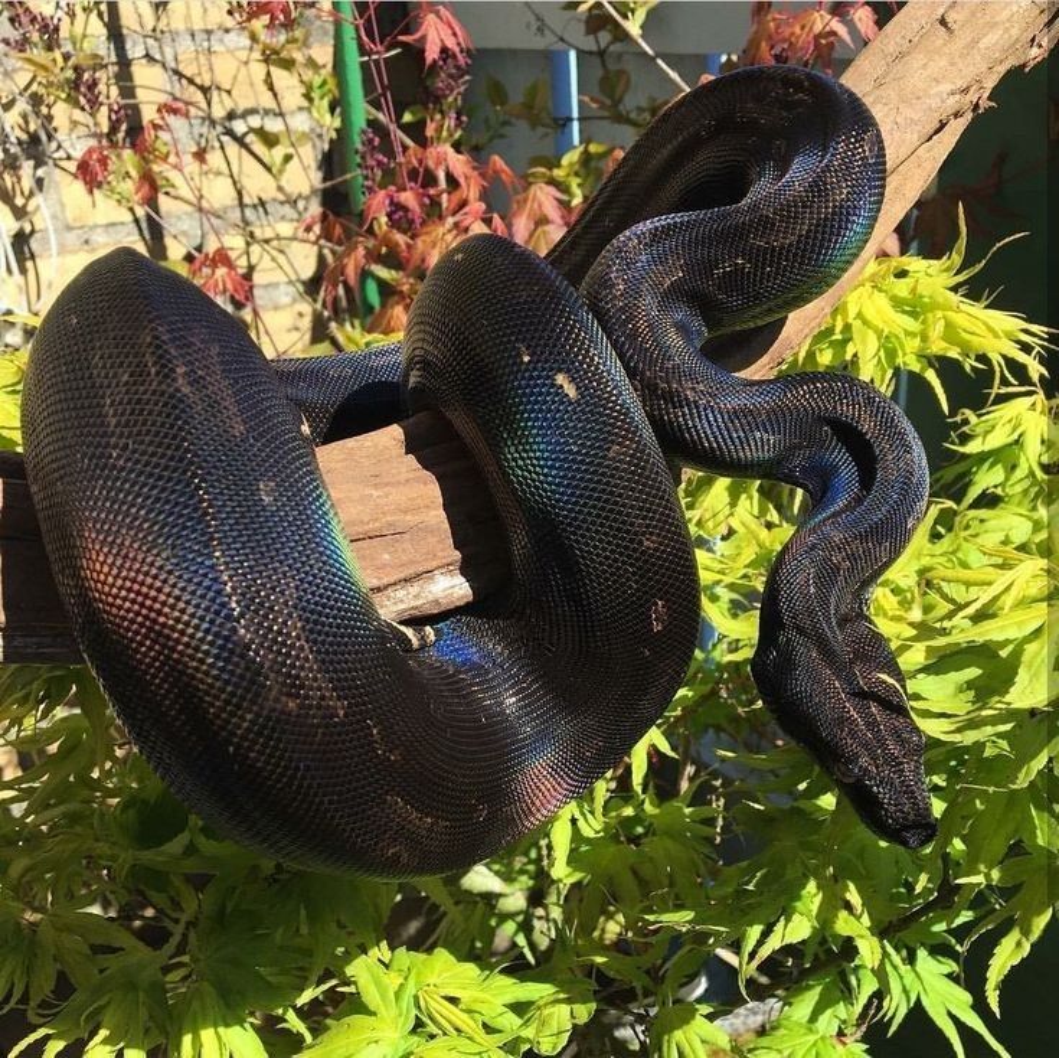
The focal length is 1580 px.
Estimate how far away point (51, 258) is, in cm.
86.3
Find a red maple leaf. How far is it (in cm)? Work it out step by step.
Location: (536, 212)
Opposite edges: (512, 231), (562, 193)
Apparent span = √((562 - 512)² + (231 - 193)²) = 63 px
True span ≈ 3.2 cm
Depth = focal length × true span / apparent span = 1580 × 3.2 / 63 = 80.3 cm
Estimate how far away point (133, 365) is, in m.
0.492
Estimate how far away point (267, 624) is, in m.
0.476
